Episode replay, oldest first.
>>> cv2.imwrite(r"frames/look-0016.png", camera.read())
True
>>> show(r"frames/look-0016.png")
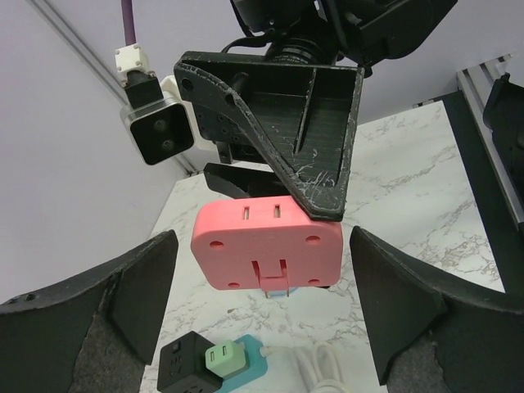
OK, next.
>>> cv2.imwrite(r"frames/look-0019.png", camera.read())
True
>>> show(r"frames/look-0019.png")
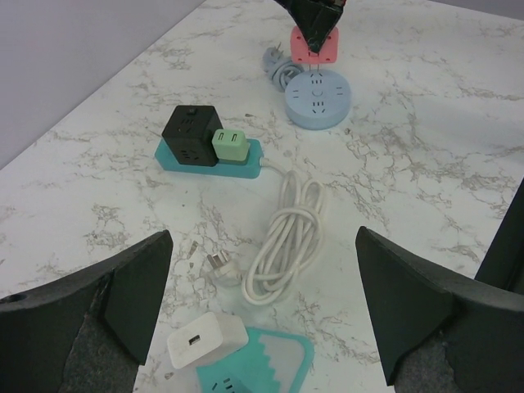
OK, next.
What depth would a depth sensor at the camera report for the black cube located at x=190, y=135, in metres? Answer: The camera is separated from the black cube located at x=190, y=135 by 0.404 m.
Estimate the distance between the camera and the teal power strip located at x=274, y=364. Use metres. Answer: The teal power strip located at x=274, y=364 has a depth from the camera of 0.305 m.
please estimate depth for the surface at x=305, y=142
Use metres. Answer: Relative to the camera, the surface at x=305, y=142 sits at a depth of 0.484 m.
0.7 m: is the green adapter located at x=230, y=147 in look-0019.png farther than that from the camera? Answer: no
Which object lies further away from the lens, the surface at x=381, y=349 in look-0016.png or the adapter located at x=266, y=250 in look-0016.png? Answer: Of the surface at x=381, y=349 in look-0016.png and the adapter located at x=266, y=250 in look-0016.png, the more remote from the camera is the adapter located at x=266, y=250 in look-0016.png.
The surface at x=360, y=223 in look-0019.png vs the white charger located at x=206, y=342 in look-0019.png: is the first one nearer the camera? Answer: no
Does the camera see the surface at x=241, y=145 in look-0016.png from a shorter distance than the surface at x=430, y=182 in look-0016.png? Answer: yes
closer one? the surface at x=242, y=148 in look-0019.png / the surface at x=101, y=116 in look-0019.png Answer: Of the two, the surface at x=242, y=148 in look-0019.png and the surface at x=101, y=116 in look-0019.png, the one nearest the camera is the surface at x=242, y=148 in look-0019.png.
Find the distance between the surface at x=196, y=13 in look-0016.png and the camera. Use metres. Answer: The depth at the surface at x=196, y=13 in look-0016.png is 0.651 m.
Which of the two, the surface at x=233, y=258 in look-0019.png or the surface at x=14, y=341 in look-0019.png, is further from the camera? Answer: Ranking the surface at x=233, y=258 in look-0019.png and the surface at x=14, y=341 in look-0019.png by depth, the farther comes out as the surface at x=233, y=258 in look-0019.png.
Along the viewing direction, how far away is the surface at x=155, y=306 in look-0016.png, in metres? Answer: The surface at x=155, y=306 in look-0016.png sits 0.118 m from the camera.
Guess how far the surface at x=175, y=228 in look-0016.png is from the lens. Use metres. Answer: The z-distance from the camera to the surface at x=175, y=228 in look-0016.png is 0.778 m.
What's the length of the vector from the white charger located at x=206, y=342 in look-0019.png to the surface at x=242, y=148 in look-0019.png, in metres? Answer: As the crow flies, the white charger located at x=206, y=342 in look-0019.png to the surface at x=242, y=148 in look-0019.png is 0.237 m.
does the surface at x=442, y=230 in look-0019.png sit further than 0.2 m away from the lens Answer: yes
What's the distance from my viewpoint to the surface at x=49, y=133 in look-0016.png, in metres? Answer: The depth at the surface at x=49, y=133 in look-0016.png is 0.648 m.
